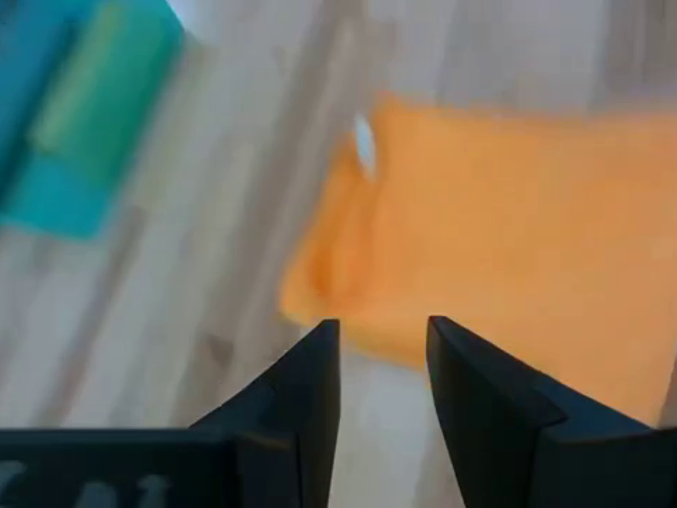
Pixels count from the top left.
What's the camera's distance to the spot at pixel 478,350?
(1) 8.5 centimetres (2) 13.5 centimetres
1
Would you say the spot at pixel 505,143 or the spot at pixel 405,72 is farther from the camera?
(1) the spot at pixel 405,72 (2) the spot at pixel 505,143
1
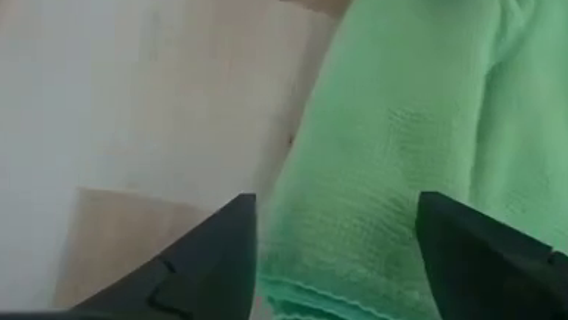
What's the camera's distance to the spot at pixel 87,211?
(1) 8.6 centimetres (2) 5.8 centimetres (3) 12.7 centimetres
3
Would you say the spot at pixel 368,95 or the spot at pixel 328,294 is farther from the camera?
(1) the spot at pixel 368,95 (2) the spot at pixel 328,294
1
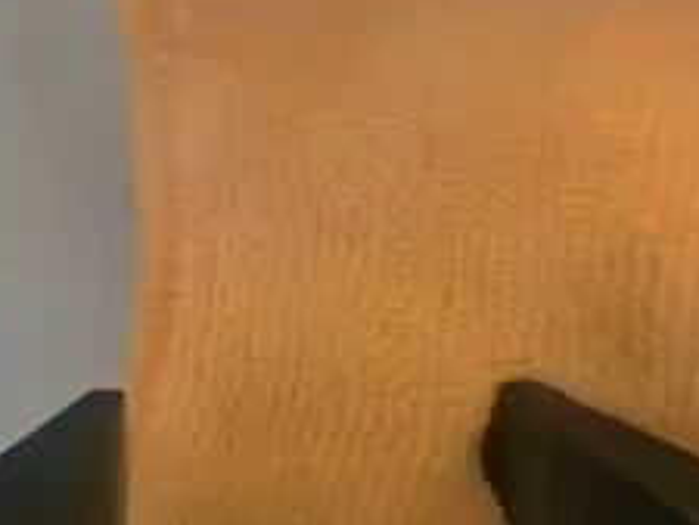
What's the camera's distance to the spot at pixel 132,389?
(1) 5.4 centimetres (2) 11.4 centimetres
2
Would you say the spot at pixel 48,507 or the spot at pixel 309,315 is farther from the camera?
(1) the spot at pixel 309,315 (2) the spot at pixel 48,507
1
